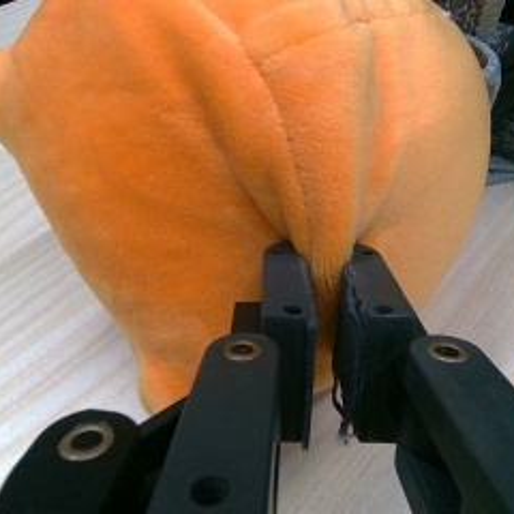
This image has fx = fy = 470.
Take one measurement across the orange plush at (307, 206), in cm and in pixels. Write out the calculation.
Actual size ≈ 11.6 cm
Edge pixels: (41, 206), (476, 206)
Size in the image = 476 - 41 = 435 px
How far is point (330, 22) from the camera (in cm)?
8.8
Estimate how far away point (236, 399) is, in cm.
6.1
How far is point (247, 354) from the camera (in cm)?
7.0
